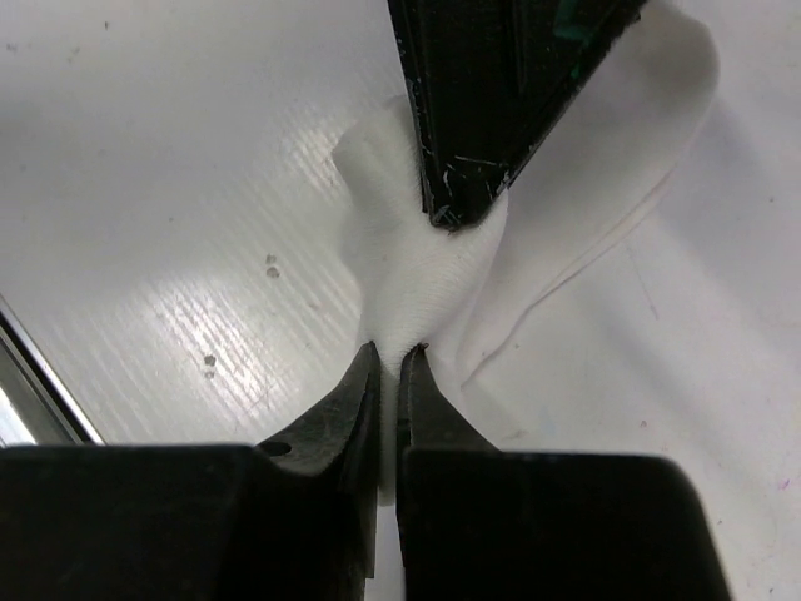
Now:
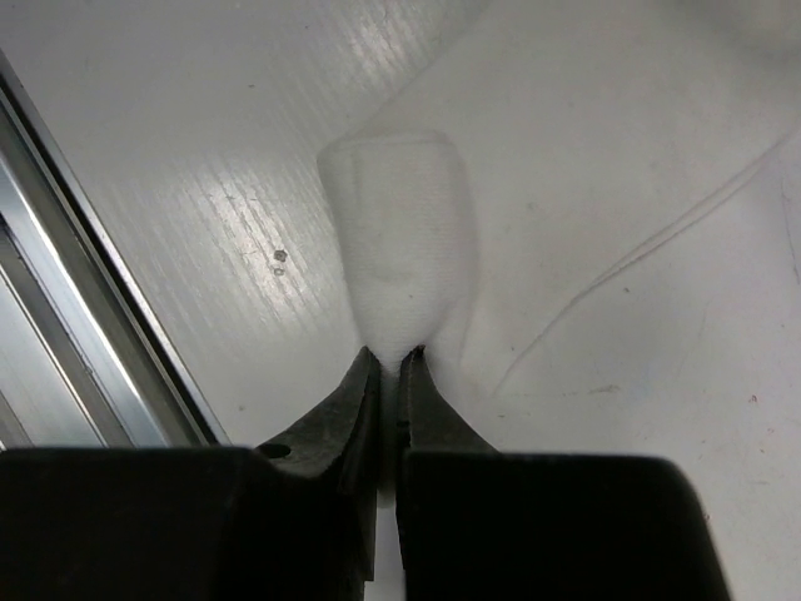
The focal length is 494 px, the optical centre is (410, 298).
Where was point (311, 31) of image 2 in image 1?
[218, 169]
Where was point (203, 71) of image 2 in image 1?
[128, 212]
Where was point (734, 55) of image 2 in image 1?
[565, 145]
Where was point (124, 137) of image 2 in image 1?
[60, 276]
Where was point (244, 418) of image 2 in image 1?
hidden
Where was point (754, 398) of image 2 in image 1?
[644, 422]
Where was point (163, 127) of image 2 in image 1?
[95, 263]
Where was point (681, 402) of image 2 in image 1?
[583, 436]
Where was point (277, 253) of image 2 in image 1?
[206, 359]
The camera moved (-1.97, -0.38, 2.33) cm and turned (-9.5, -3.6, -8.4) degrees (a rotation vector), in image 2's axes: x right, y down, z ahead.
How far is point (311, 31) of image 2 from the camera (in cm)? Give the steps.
Match in image 1: (218, 169)
Lens distortion: small
Corrected for the turn = (218, 169) rotated by (9.5, 3.6, 8.4) degrees = (270, 55)
Parallax in x = 270 − 311 = -41 px
Pixels from centre = 270 − 410 = -140 px
Depth = (focal length × move right − pixels from centre × move ahead) / parallax = (494 × (-1.97) − (-140) × 2.33) / (-41) = (-973.18 − (-326.2)) / (-41) = -646.98 / (-41) = 15.8 cm
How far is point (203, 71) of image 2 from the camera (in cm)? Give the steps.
Match in image 1: (128, 212)
Lens distortion: small
Corrected for the turn = (128, 212) rotated by (9.5, 3.6, 8.4) degrees = (177, 89)
Parallax in x = 177 − 203 = -26 px
Pixels from centre = 177 − 410 = -233 px
Depth = (focal length × move right − pixels from centre × move ahead) / parallax = (494 × (-1.97) − (-233) × 2.33) / (-26) = (-973.18 − (-542.89)) / (-26) = -430.29 / (-26) = 16.5 cm
